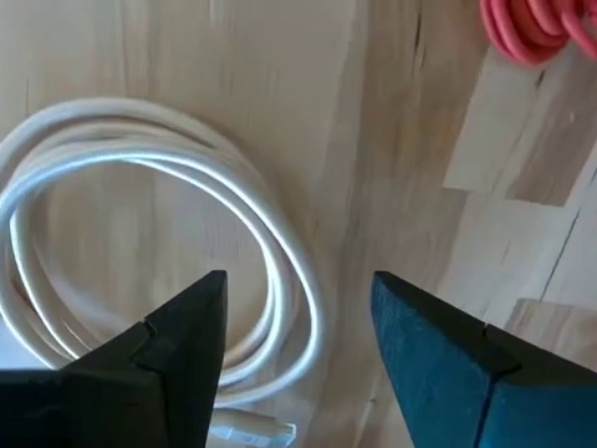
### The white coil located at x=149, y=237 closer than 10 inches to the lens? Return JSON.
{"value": true}

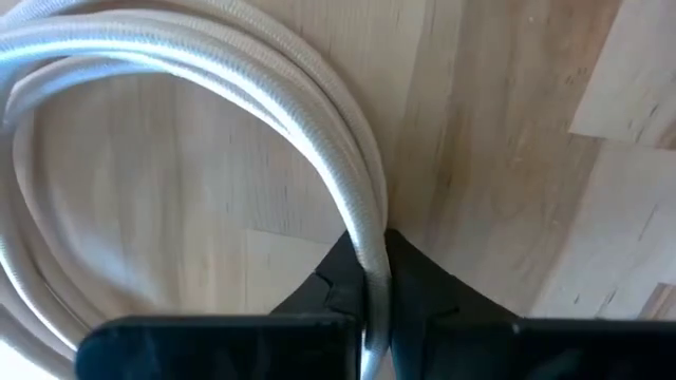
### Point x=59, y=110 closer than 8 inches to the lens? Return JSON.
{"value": true}

